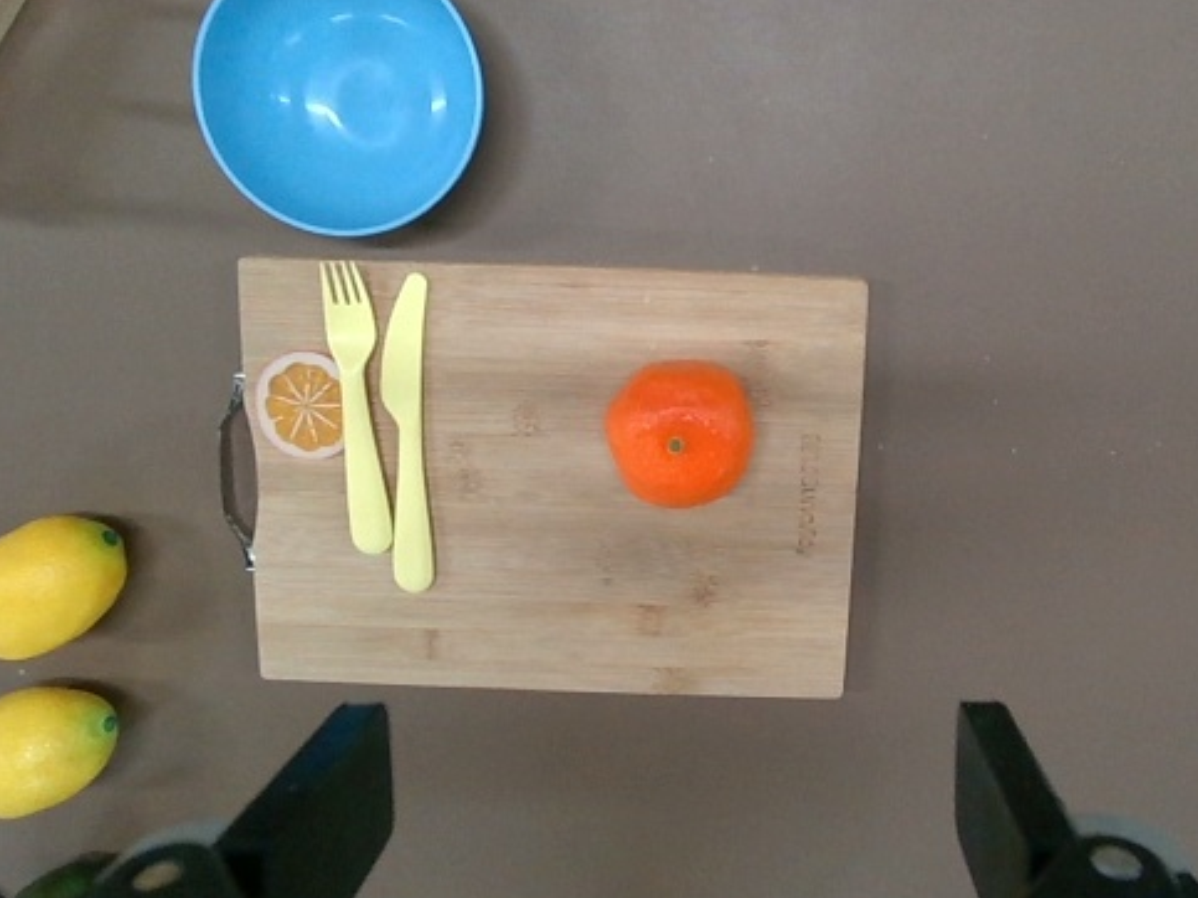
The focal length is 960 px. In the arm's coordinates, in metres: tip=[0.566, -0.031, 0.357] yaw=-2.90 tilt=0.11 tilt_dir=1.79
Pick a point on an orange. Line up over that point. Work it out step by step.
Orange: pixel (675, 432)
Going straight down, the gripper lands at: (719, 345)
Offset right in the image ≈ -0.020 m
Offset up in the image ≈ -0.030 m
Image right, in the arm's axes = (cos(yaw), sin(yaw)) = (cos(-2.90), sin(-2.90)) = (-0.971, -0.239)
Image up, in the arm's axes = (-sin(yaw), cos(yaw)) = (0.239, -0.971)
Move = offset right × image right + offset up × image up = -0.020 × (-0.971, -0.239) + (-0.030) × (0.239, -0.971) = (0.012, 0.034) m
New position = tip + move = (0.566, -0.031) + (0.012, 0.034) = (0.578, 0.003) m
Length of the move = √(0.012² + 0.034²) = 0.036 m
Lined up before the move (within 0.02 m)? 0.036 ≥ 0.02, so no
